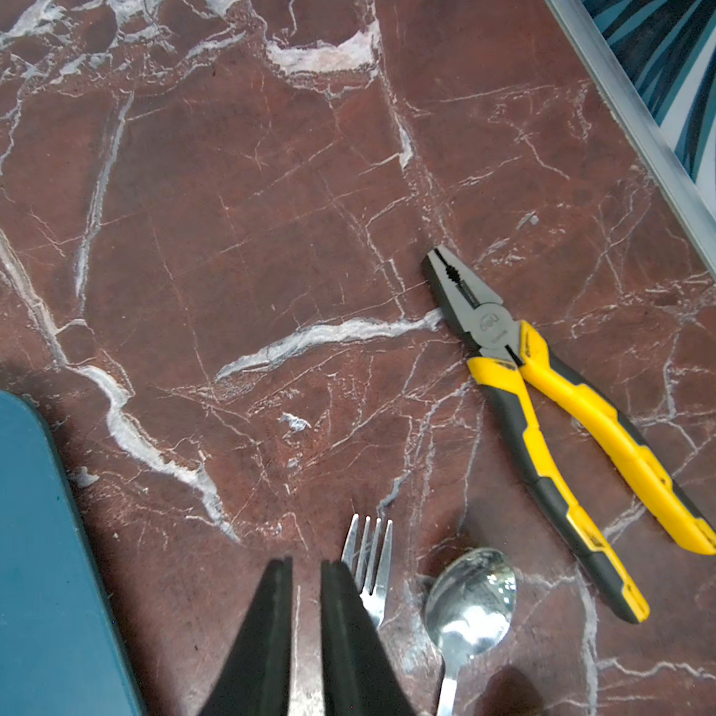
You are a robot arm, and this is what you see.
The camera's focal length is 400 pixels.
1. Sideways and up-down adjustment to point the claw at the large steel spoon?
right by 69 mm; down by 78 mm
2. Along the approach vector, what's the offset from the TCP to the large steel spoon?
45 mm
